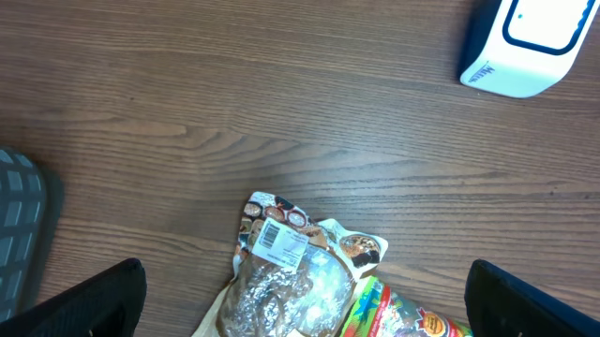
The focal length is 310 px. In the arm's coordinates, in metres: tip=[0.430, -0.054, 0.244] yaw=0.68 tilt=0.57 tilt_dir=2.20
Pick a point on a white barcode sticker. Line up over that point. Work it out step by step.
White barcode sticker: at (279, 246)
Going straight down, the gripper lands at: (294, 225)
Offset right in the picture ~ -0.014 m
Offset up in the picture ~ -0.021 m
Picture right, in the arm's axes = (cos(yaw), sin(yaw)) = (cos(0.68), sin(0.68)) = (0.778, 0.629)
Picture up, in the arm's axes = (-sin(yaw), cos(yaw)) = (-0.629, 0.778)
Move = offset right * picture right + offset up * picture up = -0.014 * (0.778, 0.629) + (-0.021) * (-0.629, 0.778) = (0.002, -0.025) m
Target = tip + move = (0.430, -0.054) + (0.002, -0.025) = (0.432, -0.079) m
Length of the move = sqrt(0.002**2 + (-0.025)**2) = 0.025 m
Lined up before the move (within 0.02 m)? 0.025 >= 0.02, so no
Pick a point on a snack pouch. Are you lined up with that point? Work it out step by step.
Snack pouch: at (307, 261)
Going straight down, the gripper lands at: (294, 225)
Offset right in the picture ~ 0.014 m
Offset up in the picture ~ -0.034 m
Picture right, in the arm's axes = (cos(yaw), sin(yaw)) = (cos(0.68), sin(0.68)) = (0.778, 0.629)
Picture up, in the arm's axes = (-sin(yaw), cos(yaw)) = (-0.629, 0.778)
Move = offset right * picture right + offset up * picture up = 0.014 * (0.778, 0.629) + (-0.034) * (-0.629, 0.778) = (0.032, -0.018) m
Target = tip + move = (0.430, -0.054) + (0.032, -0.018) = (0.462, -0.072) m
Length of the move = sqrt(0.032**2 + (-0.018)**2) = 0.037 m
Lined up (within 0.02 m)? 0.037 >= 0.02, so no
